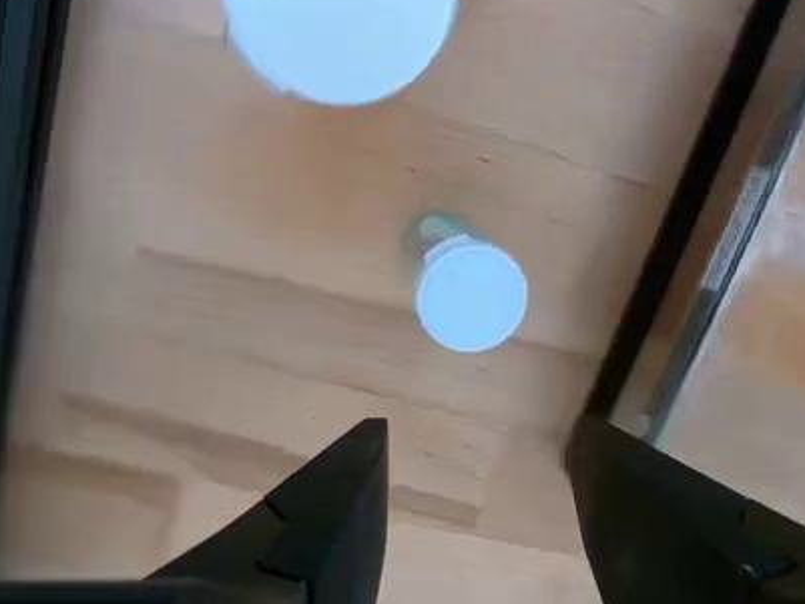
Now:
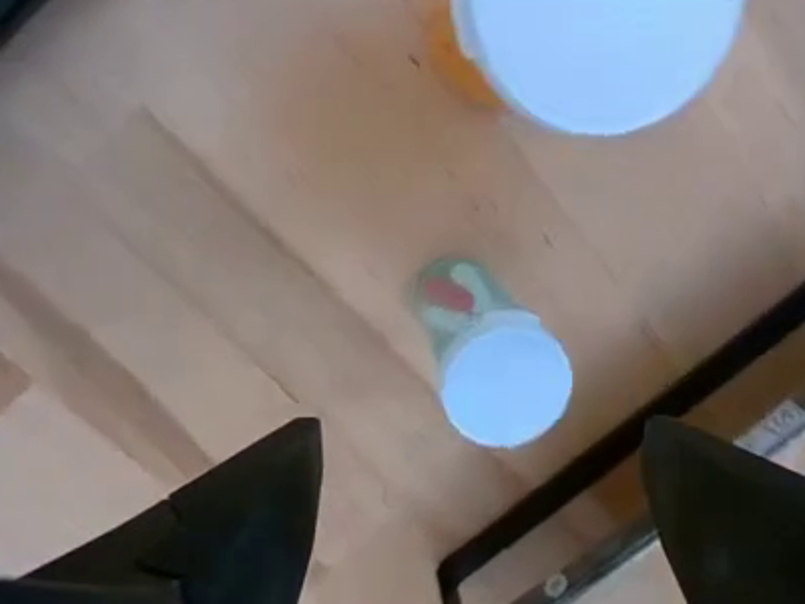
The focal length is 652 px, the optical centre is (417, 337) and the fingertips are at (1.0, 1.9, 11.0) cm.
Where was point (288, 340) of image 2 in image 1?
[342, 352]
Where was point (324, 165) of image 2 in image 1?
[284, 212]
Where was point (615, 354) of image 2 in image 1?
[603, 211]
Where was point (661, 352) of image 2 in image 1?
[645, 185]
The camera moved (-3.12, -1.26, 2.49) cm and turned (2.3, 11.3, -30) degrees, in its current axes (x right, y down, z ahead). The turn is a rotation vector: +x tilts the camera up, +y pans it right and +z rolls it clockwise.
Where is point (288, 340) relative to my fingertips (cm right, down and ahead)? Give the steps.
Match in image 1: (342, 352)
Lens distortion: small
Corrected for the turn = (342, 352) rotated by (-2.3, -11.3, 30) degrees = (209, 303)
Disparity in x = 209 - 288 = -79 px
Pixels from centre = 209 - 417 = -208 px
Depth = (focal length * move right - pixels from centre * move ahead) / disparity = (652 * (-3.12) - (-208) * 2.49) / (-79) = (-2034.24 - (-517.92)) / (-79) = -1516.32 / (-79) = 19.2 cm
Right of the camera = (x - centre x) * depth / focal length = (288 - 417) * 19.2 / 652 = -3.8 cm
Down from the camera = (y - centre y) * depth / focal length = (340 - 337) * 19.2 / 652 = 0.1 cm
From the fingertips = (right, down, depth) - fingertips = (-3.8, 0.1, 19.2) - (1.0, 1.9, 11.0) = (-4.8, -1.8, 8.2) cm
Would the fingertips close on that exact spot? no
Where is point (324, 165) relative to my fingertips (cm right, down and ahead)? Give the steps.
Match in image 1: (284, 212)
Lens distortion: small
Corrected for the turn = (284, 212) rotated by (-2.3, -11.3, 30) degrees = (230, 147)
Disparity in x = 230 - 324 = -94 px
Pixels from centre = 230 - 417 = -187 px
Depth = (focal length * move right - pixels from centre * move ahead) / disparity = (652 * (-3.12) - (-187) * 2.49) / (-94) = (-2034.24 - (-465.63)) / (-94) = -1568.61 / (-94) = 16.7 cm
Right of the camera = (x - centre x) * depth / focal length = (324 - 417) * 16.7 / 652 = -2.4 cm
Down from the camera = (y - centre y) * depth / focal length = (165 - 337) * 16.7 / 652 = -4.4 cm
From the fingertips = (right, down, depth) - fingertips = (-2.4, -4.4, 16.7) - (1.0, 1.9, 11.0) = (-3.4, -6.3, 5.7) cm
Would the fingertips close on that exact spot? no
